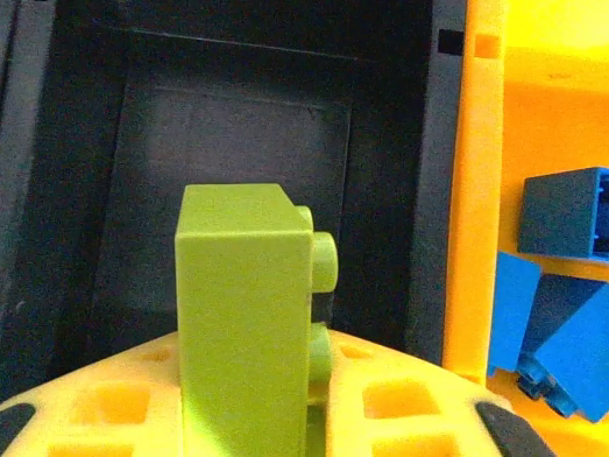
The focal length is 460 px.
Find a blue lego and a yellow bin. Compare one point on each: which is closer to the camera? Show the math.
Blue lego: at (516, 276), depth ≈ 16.1 cm
Yellow bin: at (537, 96), depth ≈ 20.1 cm
Depths: 16.1 < 20.1
Answer: blue lego
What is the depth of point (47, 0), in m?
0.122
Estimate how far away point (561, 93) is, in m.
0.202
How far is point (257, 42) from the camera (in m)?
0.196
